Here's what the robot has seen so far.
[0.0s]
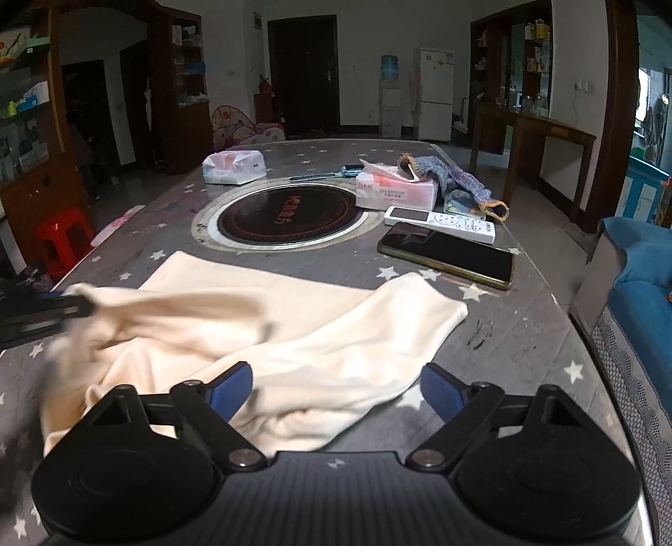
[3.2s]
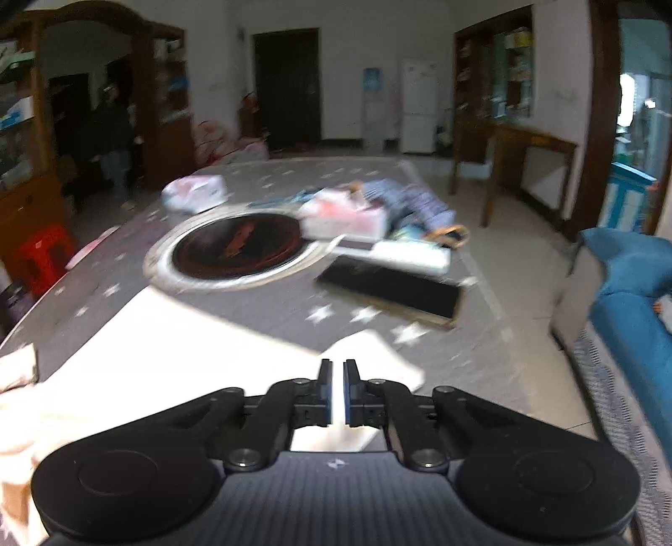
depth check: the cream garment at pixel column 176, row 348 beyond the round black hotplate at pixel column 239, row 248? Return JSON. {"result": false}
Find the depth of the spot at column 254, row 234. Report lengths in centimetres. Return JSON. {"result_cm": 50}
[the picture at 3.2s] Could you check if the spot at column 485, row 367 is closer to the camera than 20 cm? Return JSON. {"result": false}
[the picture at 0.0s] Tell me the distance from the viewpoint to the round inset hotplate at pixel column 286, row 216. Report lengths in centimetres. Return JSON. {"result_cm": 47}
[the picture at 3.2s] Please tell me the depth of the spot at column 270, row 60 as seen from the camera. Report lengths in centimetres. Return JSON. {"result_cm": 369}
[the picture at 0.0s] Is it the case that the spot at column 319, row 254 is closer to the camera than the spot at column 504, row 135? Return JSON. {"result": true}
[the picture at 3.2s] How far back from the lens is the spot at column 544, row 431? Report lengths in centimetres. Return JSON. {"result_cm": 6}
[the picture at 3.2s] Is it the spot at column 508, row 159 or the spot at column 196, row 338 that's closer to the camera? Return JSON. {"result": "spot at column 196, row 338"}
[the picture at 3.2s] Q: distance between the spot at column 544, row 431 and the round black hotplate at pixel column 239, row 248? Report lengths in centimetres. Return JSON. {"result_cm": 46}
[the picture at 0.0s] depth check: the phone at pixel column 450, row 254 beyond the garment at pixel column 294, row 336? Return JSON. {"result": true}
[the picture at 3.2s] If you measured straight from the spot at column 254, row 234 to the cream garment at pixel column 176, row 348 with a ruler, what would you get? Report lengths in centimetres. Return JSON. {"result_cm": 27}
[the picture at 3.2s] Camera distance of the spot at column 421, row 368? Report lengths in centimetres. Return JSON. {"result_cm": 26}
